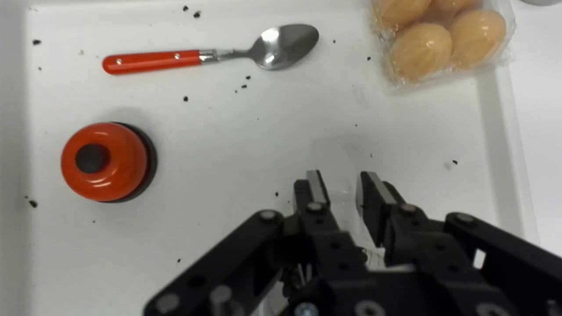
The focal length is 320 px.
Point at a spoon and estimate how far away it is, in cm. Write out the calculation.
Location: (283, 44)
Edges: (138, 72), (317, 41)
Span in the image = √((317 - 138)² + (72 - 41)²) = 182 px
Real span ≈ 16.2 cm
Distance from the camera = focal length × real span / span in the image = 320 × 16.2 / 182 = 28.5 cm
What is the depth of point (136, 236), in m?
0.275
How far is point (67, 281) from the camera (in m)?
0.267
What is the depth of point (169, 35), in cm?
29.9
